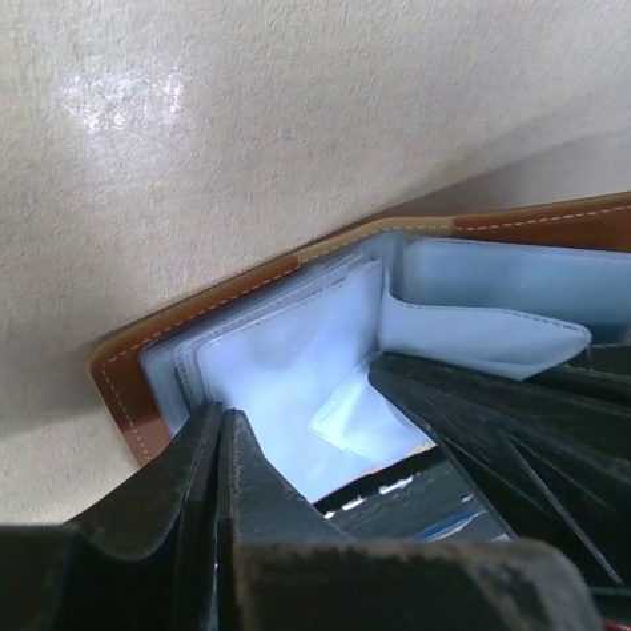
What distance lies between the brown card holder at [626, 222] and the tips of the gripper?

Approx. 11.7cm

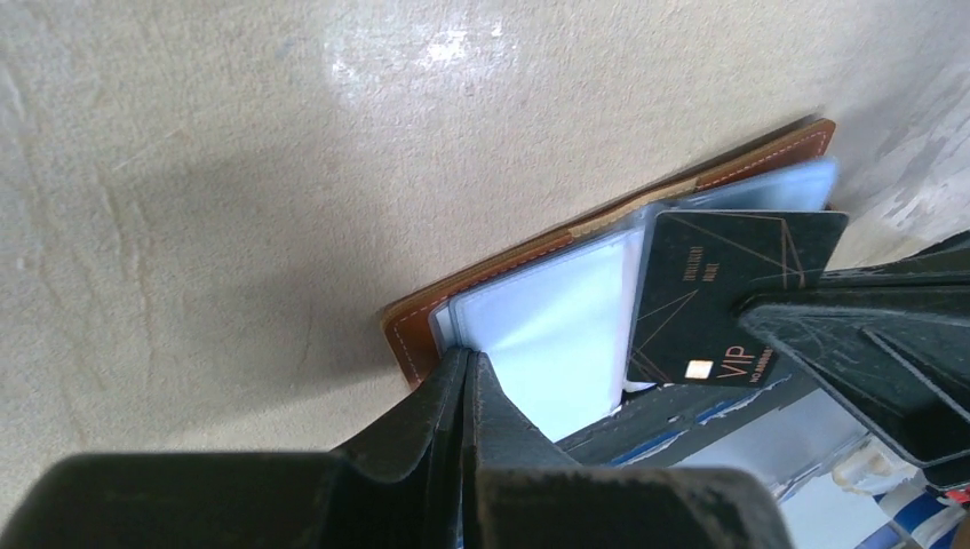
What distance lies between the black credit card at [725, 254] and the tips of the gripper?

Approx. 8.7cm

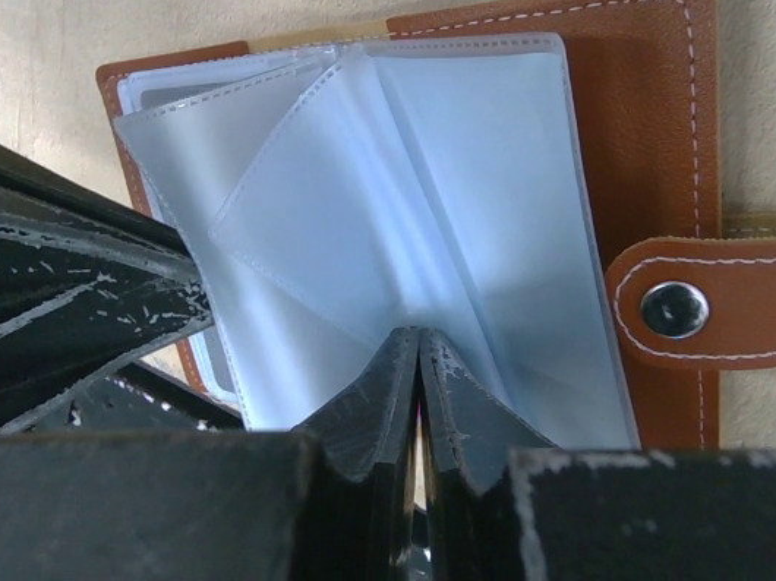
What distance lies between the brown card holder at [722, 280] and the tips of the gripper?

Approx. 7.4cm

